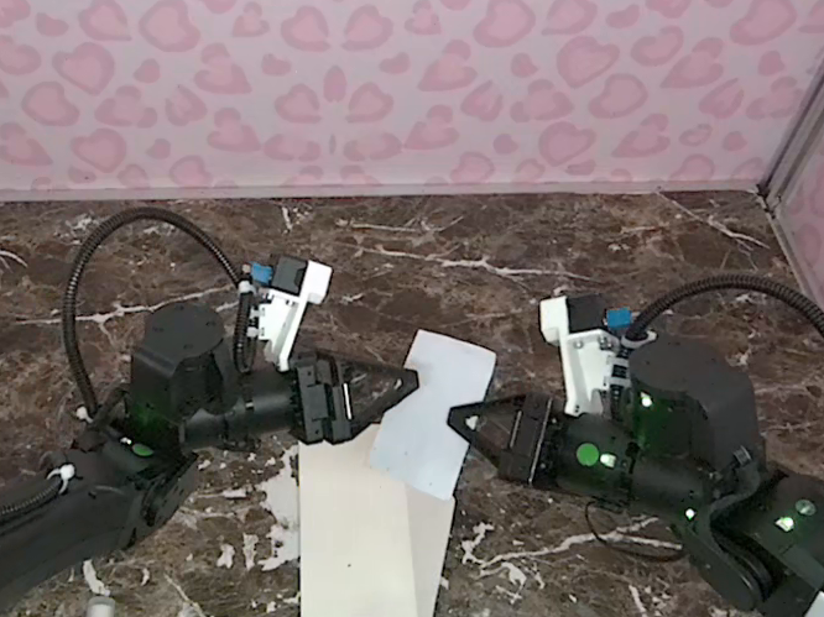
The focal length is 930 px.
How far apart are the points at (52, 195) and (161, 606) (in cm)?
60.0
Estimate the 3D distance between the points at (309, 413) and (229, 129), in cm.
58.0
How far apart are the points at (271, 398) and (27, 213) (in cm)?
63.1
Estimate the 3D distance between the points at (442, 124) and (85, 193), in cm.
48.6
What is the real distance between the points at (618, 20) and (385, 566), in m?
0.672
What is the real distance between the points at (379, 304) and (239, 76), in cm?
32.8
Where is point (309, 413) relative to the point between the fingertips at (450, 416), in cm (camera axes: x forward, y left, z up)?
-3.4, 11.3, 0.7
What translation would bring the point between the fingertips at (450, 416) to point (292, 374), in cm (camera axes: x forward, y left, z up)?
-2.4, 12.6, 3.6
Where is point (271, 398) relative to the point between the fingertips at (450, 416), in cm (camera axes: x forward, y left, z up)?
-2.0, 14.2, 1.6
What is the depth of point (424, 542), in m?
0.909
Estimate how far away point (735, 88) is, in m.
1.150
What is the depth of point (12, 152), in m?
1.225
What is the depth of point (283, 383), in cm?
72.3
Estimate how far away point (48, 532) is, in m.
0.556
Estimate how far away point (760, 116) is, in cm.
118.9
